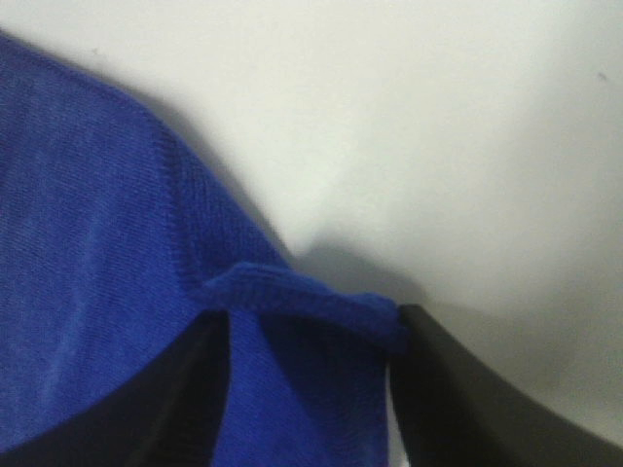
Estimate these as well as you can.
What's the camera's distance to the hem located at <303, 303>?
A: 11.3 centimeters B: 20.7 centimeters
A
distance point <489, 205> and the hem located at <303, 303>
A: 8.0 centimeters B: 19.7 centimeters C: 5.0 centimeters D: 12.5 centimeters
C
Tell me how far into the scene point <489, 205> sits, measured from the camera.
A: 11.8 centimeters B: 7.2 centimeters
A
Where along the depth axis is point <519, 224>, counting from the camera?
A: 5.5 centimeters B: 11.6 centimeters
B
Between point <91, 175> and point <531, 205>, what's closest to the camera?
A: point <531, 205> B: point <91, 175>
A
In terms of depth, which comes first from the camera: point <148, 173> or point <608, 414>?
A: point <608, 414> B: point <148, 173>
A
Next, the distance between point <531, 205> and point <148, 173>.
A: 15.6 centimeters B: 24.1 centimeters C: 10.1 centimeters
C
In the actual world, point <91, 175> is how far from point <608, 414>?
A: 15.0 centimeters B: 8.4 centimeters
A
